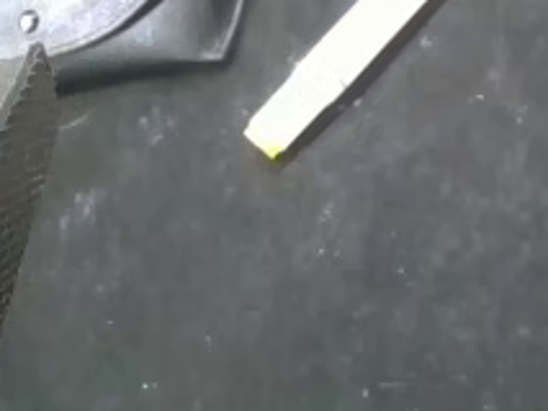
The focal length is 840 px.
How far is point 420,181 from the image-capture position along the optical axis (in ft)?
0.90

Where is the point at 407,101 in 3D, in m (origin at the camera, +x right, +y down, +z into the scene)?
(0.046, -0.036, 0.286)

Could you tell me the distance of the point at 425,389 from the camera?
0.25m

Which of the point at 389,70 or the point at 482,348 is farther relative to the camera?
the point at 389,70

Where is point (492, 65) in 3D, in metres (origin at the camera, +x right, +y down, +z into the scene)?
(0.074, -0.047, 0.276)

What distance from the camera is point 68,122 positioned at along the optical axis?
35.9 cm

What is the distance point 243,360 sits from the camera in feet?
0.91

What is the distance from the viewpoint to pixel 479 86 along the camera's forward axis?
275mm

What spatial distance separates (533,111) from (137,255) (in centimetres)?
15.0

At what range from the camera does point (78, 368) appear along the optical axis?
30.6cm

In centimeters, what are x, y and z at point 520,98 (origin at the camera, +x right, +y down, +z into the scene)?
(8.0, -3.5, 26.7)

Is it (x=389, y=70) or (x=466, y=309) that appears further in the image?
(x=389, y=70)

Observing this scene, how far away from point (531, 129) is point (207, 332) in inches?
4.95

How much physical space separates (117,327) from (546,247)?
0.496 ft

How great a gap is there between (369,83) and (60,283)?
0.14 meters

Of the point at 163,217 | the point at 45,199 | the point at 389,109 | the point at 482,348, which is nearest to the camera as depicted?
the point at 482,348

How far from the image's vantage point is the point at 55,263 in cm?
33.0

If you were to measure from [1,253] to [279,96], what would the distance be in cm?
20.3

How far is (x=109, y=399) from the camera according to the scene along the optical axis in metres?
0.29

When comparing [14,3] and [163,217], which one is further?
[14,3]

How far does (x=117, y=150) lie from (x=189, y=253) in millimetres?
62

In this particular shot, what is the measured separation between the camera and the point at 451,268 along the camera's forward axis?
0.26 m

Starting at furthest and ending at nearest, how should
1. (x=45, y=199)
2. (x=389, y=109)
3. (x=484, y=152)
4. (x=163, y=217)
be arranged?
(x=45, y=199)
(x=163, y=217)
(x=389, y=109)
(x=484, y=152)
